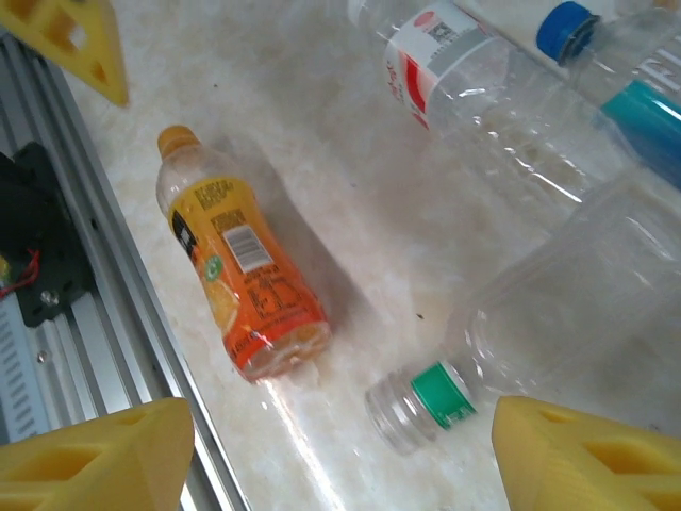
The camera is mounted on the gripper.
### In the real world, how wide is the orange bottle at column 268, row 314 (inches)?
About 2 in.

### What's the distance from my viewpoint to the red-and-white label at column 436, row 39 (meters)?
Around 0.24 m.

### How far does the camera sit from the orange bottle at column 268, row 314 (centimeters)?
Roughly 23 cm from the viewpoint.

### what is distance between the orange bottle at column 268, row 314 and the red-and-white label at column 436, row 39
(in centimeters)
Best guess: 19 cm.

